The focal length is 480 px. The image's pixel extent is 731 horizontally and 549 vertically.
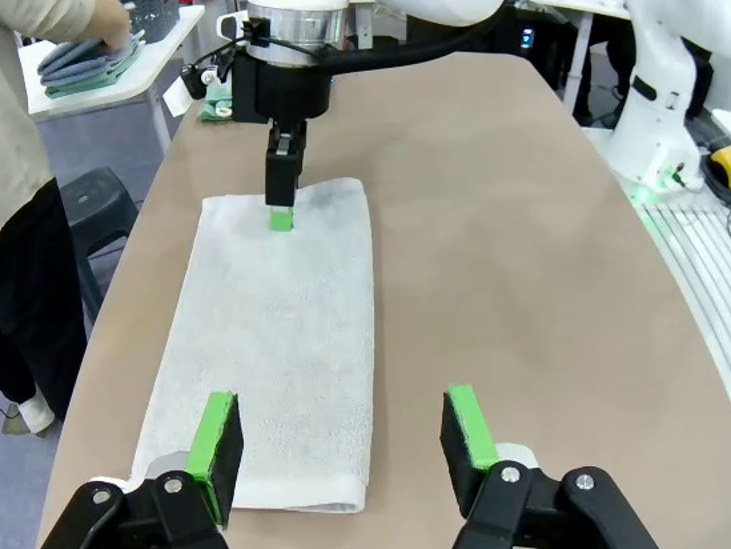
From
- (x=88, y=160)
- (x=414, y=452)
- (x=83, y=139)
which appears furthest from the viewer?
(x=83, y=139)

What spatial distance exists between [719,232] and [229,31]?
85.3cm

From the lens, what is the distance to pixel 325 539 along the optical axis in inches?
11.60

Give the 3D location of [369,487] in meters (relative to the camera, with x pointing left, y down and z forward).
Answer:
(-0.004, 0.151, 0.322)

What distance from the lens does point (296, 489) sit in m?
0.319

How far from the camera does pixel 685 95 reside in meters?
0.656

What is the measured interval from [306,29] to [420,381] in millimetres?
300

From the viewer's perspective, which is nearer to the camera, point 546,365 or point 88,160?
point 546,365

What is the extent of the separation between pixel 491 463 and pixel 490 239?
1.323ft

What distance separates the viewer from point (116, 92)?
0.792 metres

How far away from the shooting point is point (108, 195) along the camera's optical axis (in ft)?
4.302

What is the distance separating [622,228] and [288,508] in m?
0.457

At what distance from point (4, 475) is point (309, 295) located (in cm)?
138.3

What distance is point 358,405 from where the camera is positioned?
0.365 m

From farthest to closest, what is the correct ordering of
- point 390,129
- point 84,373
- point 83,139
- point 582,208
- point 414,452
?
point 83,139 → point 390,129 → point 582,208 → point 84,373 → point 414,452

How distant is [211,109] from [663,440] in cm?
69.5

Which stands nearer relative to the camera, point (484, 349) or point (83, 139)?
point (484, 349)

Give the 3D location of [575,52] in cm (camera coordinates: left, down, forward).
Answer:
(-89.9, -93.4, 176.7)

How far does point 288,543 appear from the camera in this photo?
11.50 inches

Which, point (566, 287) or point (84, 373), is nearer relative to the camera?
point (84, 373)

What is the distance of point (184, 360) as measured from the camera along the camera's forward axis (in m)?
0.392

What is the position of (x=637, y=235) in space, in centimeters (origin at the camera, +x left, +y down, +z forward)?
(-31.4, -4.6, 49.7)

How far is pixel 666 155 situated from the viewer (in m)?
0.727
